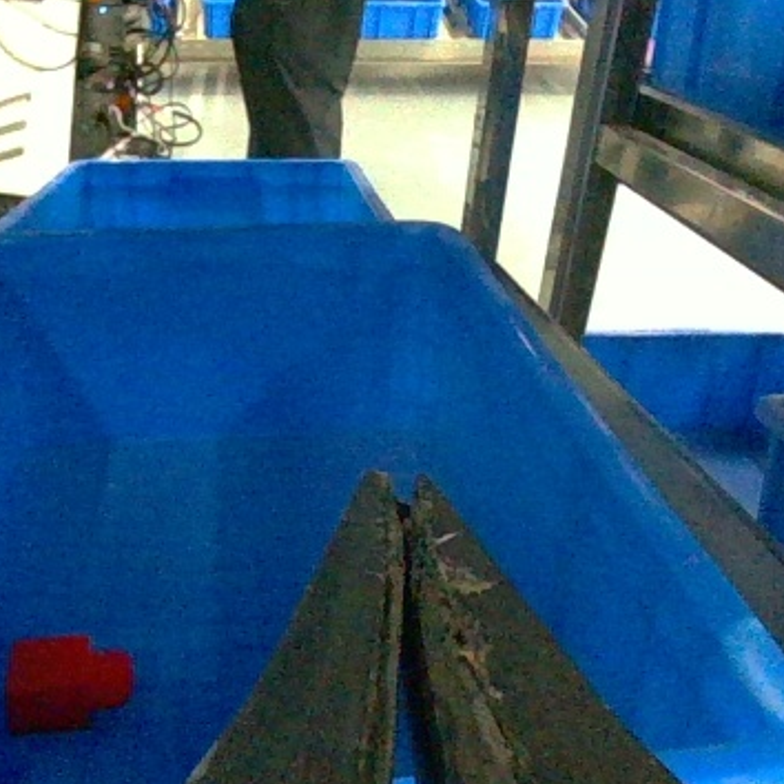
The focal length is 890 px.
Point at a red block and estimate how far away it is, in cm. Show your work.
Location: (69, 681)
Endpoints: (5, 687), (133, 680)
Size in the image = √((133 - 5)² + (687 - 680)²) = 128 px
True size ≈ 5.8 cm
Depth = focal length × true size / size in the image = 890 × 5.8 / 128 = 40.3 cm
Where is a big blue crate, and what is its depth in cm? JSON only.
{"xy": [643, 647], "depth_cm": 30.2}
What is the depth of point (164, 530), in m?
0.57
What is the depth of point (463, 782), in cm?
7.0
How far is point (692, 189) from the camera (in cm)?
79.8
